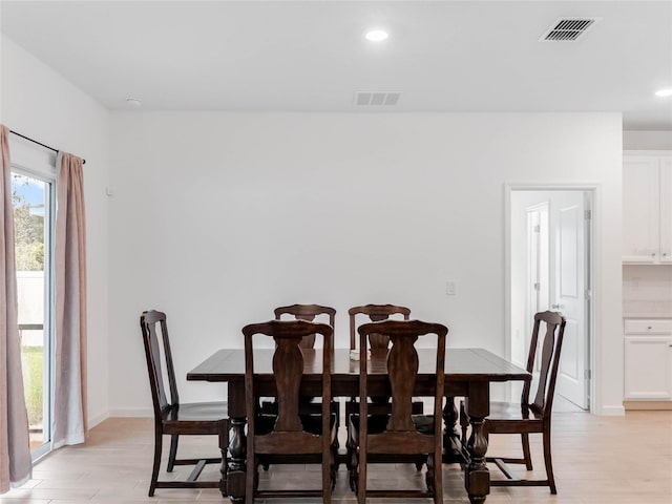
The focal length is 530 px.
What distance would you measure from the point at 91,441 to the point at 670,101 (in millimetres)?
5338

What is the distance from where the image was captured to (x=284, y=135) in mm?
4691

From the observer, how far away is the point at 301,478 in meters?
3.25

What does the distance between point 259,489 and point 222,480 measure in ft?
0.92

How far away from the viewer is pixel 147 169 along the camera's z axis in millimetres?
4668

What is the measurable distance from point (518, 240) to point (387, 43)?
4450mm

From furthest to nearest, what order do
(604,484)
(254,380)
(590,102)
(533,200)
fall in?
(533,200) > (590,102) > (604,484) > (254,380)

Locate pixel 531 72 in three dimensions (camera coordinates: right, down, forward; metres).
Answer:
(1.39, -1.27, 3.74)

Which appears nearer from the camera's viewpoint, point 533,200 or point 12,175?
point 12,175

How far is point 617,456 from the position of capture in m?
3.67

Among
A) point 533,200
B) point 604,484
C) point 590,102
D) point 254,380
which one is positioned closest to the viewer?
point 254,380

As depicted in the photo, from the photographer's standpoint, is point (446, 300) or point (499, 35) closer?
point (499, 35)

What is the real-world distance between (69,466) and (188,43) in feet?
9.25

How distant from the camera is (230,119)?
4684 mm

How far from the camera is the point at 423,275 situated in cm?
468

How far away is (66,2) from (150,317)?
5.70ft

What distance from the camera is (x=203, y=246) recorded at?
4656mm

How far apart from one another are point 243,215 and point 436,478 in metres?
2.82

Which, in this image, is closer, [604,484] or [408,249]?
[604,484]

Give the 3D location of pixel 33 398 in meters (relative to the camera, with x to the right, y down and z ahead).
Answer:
(-2.12, 1.02, 3.69)

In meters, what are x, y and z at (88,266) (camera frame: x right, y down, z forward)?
(-2.01, 0.12, 4.30)

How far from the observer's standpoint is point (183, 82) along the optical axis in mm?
3932

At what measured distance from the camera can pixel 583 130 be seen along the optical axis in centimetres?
472
